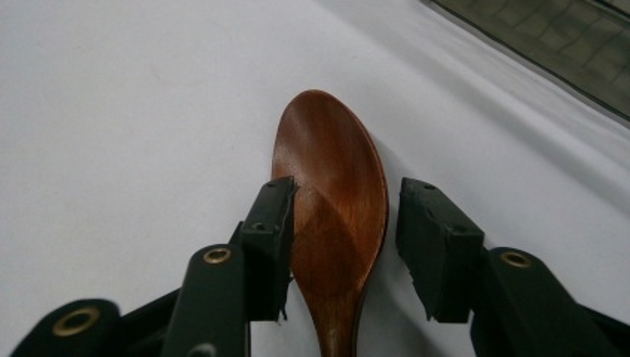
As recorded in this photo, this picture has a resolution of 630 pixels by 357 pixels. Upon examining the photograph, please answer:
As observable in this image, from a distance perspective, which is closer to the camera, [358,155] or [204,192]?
[358,155]

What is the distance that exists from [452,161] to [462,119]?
0.02 meters

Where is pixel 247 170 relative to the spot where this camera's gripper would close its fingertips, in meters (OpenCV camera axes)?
(-0.034, -0.010, 0.010)

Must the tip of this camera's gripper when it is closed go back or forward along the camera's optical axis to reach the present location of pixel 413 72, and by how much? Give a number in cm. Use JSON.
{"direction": "forward", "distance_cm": 1.9}

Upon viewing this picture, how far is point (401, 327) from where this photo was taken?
3.85 inches

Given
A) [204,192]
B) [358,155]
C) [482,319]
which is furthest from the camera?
[204,192]

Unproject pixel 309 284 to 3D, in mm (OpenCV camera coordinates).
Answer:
(-1, 26, 80)

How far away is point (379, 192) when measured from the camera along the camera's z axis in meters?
0.08

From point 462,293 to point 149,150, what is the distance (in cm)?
12.1

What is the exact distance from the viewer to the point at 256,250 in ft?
0.22

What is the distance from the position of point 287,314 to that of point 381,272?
0.106 ft

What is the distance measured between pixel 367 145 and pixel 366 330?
2.27 inches

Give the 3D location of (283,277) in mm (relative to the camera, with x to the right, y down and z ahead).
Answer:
(-7, 22, 73)

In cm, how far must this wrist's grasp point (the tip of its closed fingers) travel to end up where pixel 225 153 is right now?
4.8

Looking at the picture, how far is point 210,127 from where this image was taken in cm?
13.1

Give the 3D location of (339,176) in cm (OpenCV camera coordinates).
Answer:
(0.7, -0.1, 8.6)

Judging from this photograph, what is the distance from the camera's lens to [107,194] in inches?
4.89

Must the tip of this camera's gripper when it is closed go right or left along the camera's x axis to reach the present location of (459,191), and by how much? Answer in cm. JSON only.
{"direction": "right", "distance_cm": 4.1}

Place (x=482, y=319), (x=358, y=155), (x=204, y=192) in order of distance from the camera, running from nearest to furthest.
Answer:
1. (x=482, y=319)
2. (x=358, y=155)
3. (x=204, y=192)

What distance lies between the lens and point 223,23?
0.15 meters

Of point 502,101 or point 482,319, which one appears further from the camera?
point 502,101

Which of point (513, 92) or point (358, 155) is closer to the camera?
point (358, 155)

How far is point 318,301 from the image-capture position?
0.256ft

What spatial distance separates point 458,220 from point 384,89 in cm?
7.5

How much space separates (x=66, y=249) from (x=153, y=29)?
0.352 feet

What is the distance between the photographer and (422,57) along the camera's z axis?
0.13 m

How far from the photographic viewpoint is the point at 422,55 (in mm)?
134
